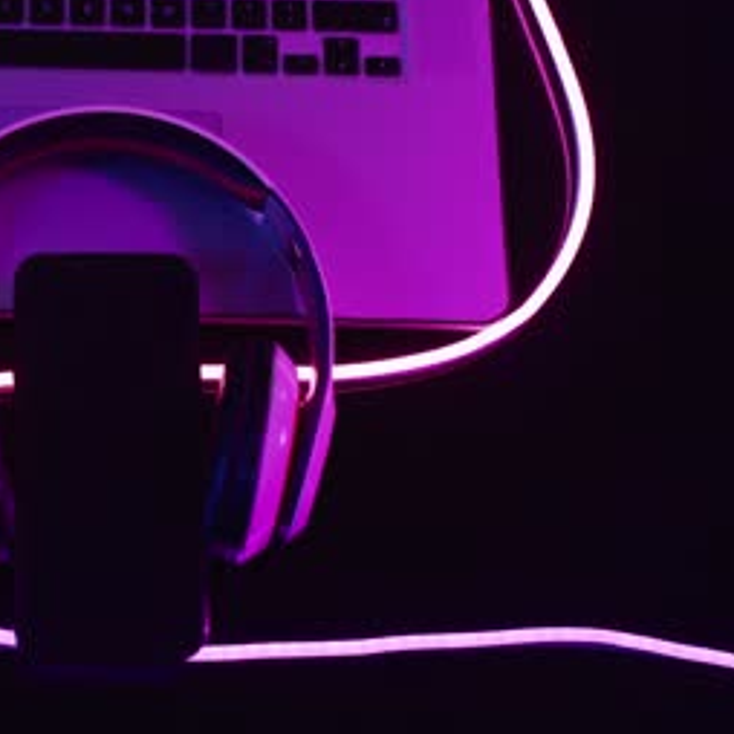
Tip to tip, the headphone ear cup at (252, 449) measures about 8.7 centimetres.
The scene depth at the headphones at (249, 391) is 77.5 centimetres.
